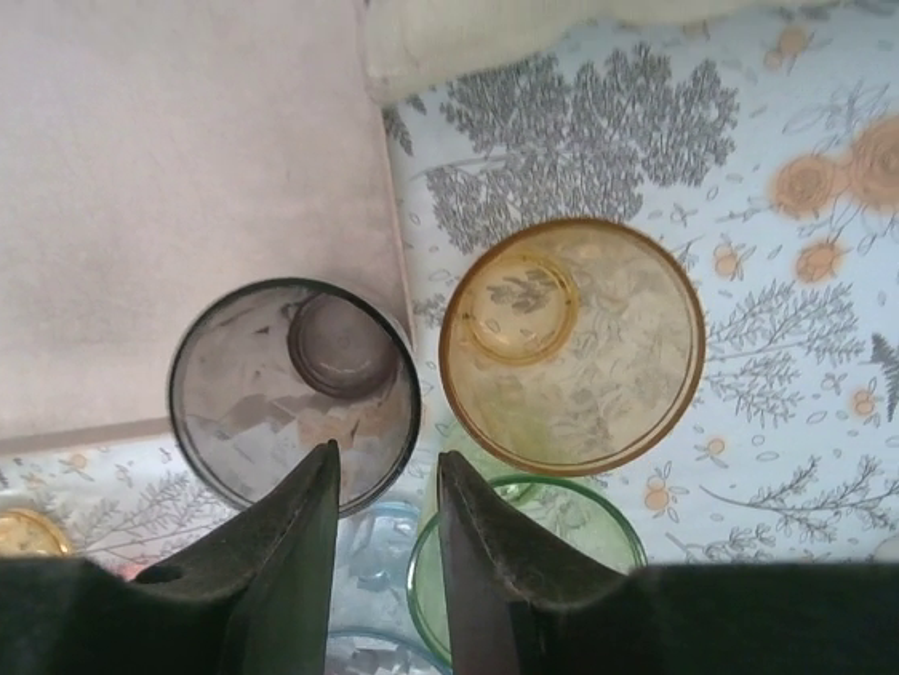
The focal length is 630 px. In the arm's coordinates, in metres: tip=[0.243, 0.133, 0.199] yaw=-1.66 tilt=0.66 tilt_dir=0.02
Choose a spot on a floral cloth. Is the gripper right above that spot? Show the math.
Floral cloth: at (741, 136)
Spot straight below the gripper: (405, 403)
Offset right in the picture ≈ 0.155 m
Offset up in the picture ≈ 0.104 m
Picture right, in the arm's axes = (cos(yaw), sin(yaw)) = (cos(-1.66), sin(-1.66)) = (-0.089, -0.996)
Picture up, in the arm's axes = (-sin(yaw), cos(yaw)) = (0.996, -0.089)
Move = offset right × picture right + offset up × picture up = 0.155 × (-0.089, -0.996) + 0.104 × (0.996, -0.089) = (0.090, -0.164) m
New position = tip + move = (0.243, 0.133) + (0.090, -0.164) = (0.333, -0.031) m
Length of the move = √(0.090² + (-0.164)²) = 0.187 m
Lined up (within 0.02 m)? 0.187 ≥ 0.02, so no
